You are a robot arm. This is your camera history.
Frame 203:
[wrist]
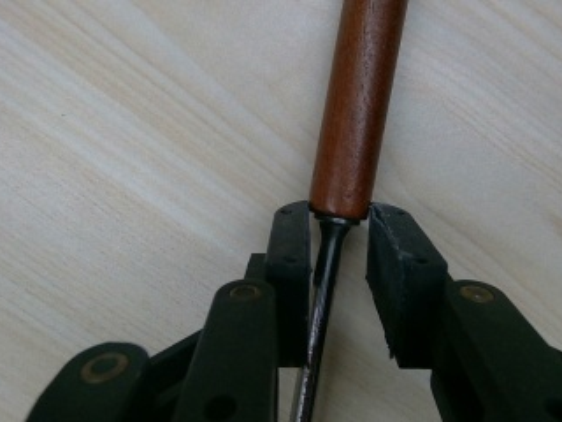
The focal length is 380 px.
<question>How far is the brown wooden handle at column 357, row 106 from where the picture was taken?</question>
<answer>87 mm</answer>
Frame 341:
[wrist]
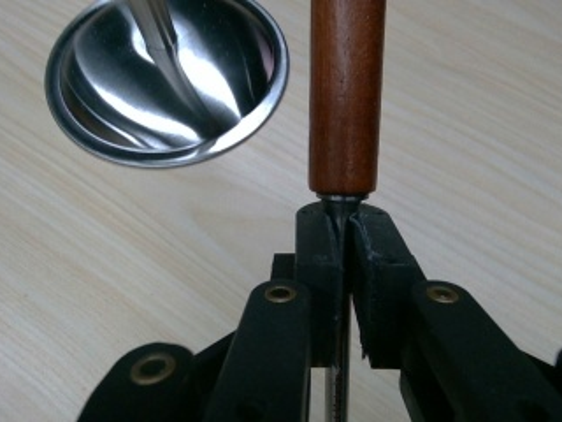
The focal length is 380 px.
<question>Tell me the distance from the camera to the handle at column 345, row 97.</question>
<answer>85 mm</answer>
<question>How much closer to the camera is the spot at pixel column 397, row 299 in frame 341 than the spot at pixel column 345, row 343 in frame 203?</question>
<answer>51 mm</answer>
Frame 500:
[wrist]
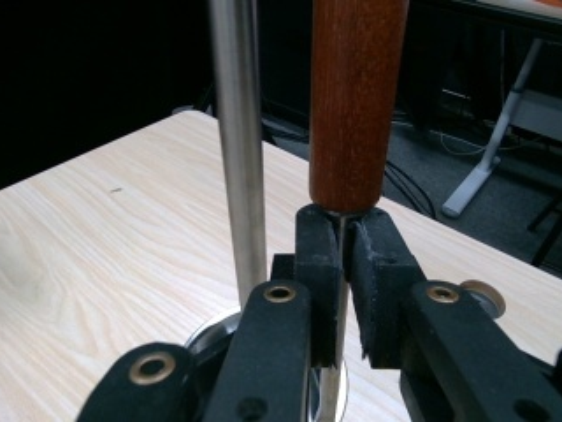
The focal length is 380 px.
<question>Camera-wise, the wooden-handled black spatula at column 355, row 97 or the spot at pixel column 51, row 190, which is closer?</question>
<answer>the wooden-handled black spatula at column 355, row 97</answer>
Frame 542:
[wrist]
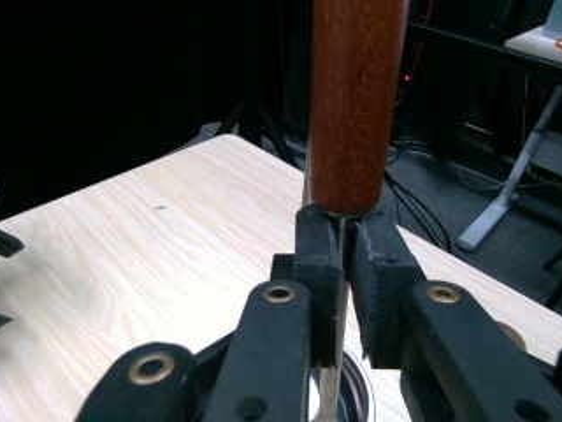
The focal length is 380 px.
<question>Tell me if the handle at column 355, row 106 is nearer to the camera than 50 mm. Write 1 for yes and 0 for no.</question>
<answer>0</answer>
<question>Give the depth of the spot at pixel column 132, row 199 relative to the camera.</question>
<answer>561 mm</answer>
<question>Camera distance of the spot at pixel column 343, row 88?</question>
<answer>80 mm</answer>
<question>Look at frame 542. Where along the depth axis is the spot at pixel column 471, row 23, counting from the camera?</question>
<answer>1697 mm</answer>
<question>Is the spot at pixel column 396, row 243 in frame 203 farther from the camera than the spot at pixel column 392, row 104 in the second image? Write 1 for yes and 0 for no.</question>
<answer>0</answer>
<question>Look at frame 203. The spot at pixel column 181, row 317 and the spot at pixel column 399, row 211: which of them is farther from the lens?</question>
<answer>the spot at pixel column 181, row 317</answer>
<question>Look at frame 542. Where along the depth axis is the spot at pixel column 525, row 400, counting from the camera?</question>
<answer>46 mm</answer>
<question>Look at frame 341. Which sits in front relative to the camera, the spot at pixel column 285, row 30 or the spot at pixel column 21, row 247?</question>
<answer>the spot at pixel column 21, row 247</answer>
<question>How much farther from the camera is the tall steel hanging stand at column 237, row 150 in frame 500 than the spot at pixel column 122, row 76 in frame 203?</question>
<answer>47 mm</answer>
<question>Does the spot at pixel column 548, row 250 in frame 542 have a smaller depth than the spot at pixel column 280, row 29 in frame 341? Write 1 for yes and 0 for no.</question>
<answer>0</answer>
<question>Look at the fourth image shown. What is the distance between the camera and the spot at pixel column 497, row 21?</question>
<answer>1624 mm</answer>
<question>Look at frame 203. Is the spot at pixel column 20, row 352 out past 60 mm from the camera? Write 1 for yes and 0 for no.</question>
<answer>1</answer>
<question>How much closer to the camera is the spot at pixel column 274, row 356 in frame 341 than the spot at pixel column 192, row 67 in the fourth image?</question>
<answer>1140 mm</answer>
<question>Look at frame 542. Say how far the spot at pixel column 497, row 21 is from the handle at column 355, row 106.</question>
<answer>1987 mm</answer>
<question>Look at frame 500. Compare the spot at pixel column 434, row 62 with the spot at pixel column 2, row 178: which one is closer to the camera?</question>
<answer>the spot at pixel column 2, row 178</answer>
